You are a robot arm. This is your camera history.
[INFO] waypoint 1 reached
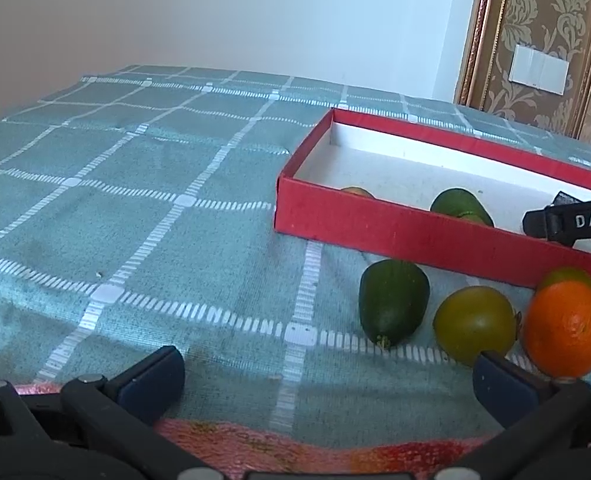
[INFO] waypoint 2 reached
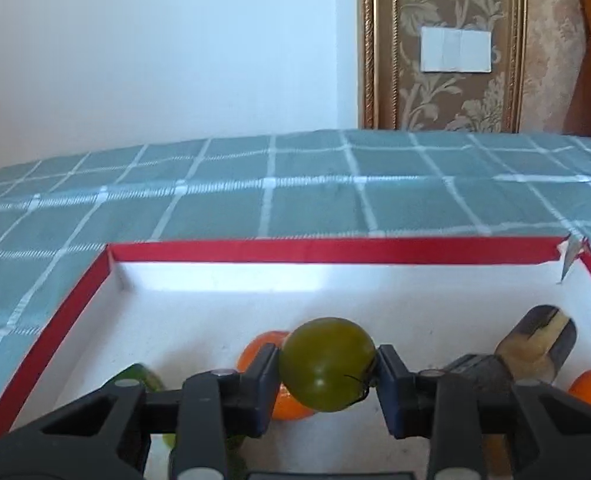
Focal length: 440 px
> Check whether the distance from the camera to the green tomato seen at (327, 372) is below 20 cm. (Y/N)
Y
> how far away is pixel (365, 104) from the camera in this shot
~77.2 cm
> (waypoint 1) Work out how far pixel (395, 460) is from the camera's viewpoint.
~11.8 cm
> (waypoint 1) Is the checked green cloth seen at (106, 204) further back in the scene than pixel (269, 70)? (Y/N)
N
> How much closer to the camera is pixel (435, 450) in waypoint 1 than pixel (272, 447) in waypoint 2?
5.9 cm
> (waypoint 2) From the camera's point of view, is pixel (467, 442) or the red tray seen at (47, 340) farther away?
the red tray seen at (47, 340)
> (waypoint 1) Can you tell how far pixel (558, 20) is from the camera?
~80.4 cm
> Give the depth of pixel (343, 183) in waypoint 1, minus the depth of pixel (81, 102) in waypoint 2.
-39.1 cm
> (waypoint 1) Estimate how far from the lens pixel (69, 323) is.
~16.9 cm
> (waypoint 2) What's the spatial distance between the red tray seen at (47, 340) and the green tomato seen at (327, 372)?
~16.5 cm
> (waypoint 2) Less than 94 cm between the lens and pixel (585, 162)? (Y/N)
Y
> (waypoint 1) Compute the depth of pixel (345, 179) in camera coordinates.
~33.3 cm
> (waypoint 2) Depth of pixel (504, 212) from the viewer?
~36.7 cm
